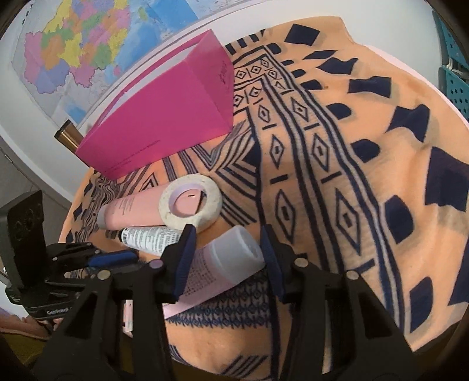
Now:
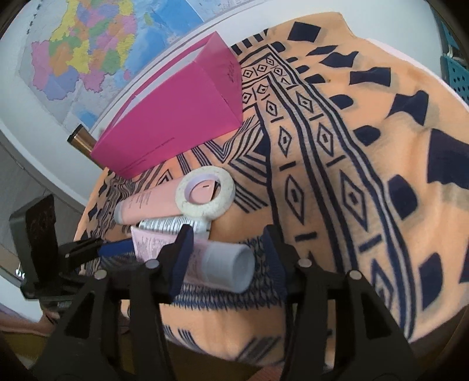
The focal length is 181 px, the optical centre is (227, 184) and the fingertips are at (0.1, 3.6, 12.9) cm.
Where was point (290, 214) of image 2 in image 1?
[279, 232]
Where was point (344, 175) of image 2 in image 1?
[339, 193]
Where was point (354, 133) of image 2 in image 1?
[351, 147]
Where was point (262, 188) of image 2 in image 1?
[250, 202]
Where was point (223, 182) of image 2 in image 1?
[209, 193]
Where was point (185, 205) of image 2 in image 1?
[168, 216]
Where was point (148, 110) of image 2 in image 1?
[134, 110]
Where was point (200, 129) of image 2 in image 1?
[187, 133]
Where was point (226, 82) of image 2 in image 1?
[216, 84]
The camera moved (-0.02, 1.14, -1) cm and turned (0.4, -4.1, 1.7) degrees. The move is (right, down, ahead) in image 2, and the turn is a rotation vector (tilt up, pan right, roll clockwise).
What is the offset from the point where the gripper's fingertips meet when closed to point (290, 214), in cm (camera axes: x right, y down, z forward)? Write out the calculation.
Match in image 1: (279, 232)
Lens distortion: small
Corrected for the turn = (279, 232) rotated by (-0.4, 4.1, -1.7) degrees = (295, 233)
Disparity in y = 233 - 214 = 19 px
Pixels from centre = 233 - 184 = 49 px
Depth = (focal length * move down - pixels from centre * move ahead) / disparity = (181 * 1.14 - 49 * (-1)) / 19 = (206.34 - (-49)) / 19 = 255.34 / 19 = 13.4 cm
Right of the camera ~ 4.9 cm
Down from the camera ~ 2.3 cm
From the fingertips = (right, down, depth) - fingertips = (4.9, 2.3, 13.4) - (0.1, 3.6, 12.9) = (4.8, -1.3, 0.5) cm
Is that point where the fingertips would close? maybe
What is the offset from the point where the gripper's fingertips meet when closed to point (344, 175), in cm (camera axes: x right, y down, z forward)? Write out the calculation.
Match in image 1: (339, 193)
Lens distortion: too large to triangulate
Depth ~ 11.1 cm
Right of the camera ~ 8.5 cm
Down from the camera ~ -0.6 cm
From the fingertips = (right, down, depth) - fingertips = (8.5, -0.6, 11.1) - (0.1, 3.6, 12.9) = (8.4, -4.2, -1.8) cm
Is that point where the fingertips would close? no
